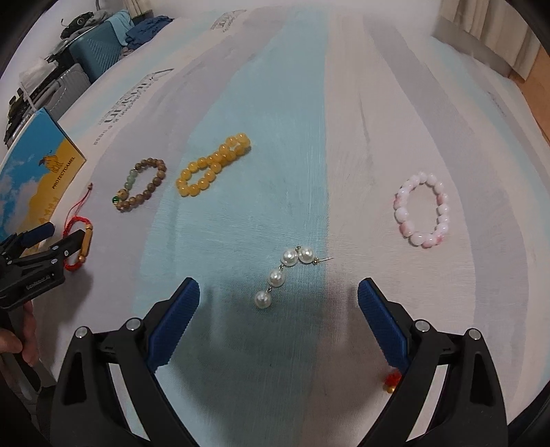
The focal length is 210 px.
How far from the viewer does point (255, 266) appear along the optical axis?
14.7 cm

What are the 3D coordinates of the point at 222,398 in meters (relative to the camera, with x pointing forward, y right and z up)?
(0.107, -0.041, -0.122)

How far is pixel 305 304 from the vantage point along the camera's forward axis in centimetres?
13.5

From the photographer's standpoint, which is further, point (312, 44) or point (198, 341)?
point (312, 44)

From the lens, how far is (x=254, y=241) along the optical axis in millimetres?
155

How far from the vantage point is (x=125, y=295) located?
13.5cm

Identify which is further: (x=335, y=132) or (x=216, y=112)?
(x=216, y=112)

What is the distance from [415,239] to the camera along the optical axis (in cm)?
14.5

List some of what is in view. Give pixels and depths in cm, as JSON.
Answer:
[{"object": "pearls", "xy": [276, 278], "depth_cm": 13.9}]

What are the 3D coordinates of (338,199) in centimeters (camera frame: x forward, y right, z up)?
(16.8, 4.6, 2.0)

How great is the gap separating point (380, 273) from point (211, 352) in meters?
0.134

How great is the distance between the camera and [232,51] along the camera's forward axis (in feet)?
1.167

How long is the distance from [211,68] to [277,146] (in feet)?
0.913

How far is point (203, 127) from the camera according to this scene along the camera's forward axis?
0.713 ft

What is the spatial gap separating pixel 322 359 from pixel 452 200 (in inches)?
7.70

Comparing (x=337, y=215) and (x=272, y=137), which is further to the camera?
(x=272, y=137)

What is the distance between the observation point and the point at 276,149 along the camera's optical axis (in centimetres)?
19.4

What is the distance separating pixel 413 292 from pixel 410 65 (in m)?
0.556
